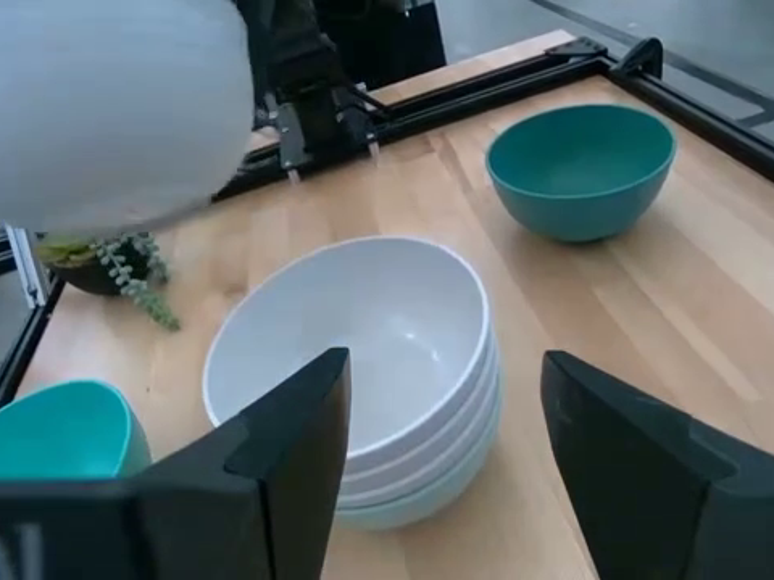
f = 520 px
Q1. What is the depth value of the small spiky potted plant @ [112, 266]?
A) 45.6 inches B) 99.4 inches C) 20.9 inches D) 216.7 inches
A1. C

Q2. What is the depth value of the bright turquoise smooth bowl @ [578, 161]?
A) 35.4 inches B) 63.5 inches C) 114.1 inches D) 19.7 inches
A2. D

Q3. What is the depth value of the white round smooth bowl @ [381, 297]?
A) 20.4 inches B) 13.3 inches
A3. B

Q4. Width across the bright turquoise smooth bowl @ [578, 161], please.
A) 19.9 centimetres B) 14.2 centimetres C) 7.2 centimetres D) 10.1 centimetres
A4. B

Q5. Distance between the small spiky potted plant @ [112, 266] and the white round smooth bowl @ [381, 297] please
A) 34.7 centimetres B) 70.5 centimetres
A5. A

